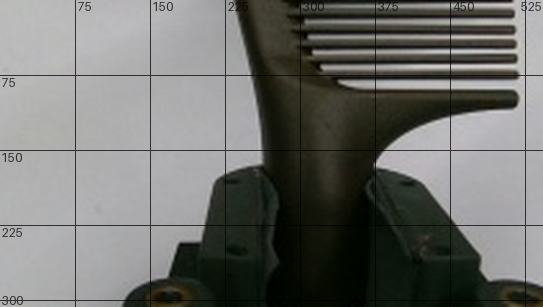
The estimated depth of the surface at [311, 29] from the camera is 10.5 cm.
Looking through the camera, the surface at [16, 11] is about 24.6 cm away.
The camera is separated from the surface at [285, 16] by 10.6 cm.
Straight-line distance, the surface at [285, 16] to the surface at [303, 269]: 4.7 cm.
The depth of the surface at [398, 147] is 21.0 cm.
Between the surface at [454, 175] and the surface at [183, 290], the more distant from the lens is the surface at [454, 175].
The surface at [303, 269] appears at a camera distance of 9.9 cm.
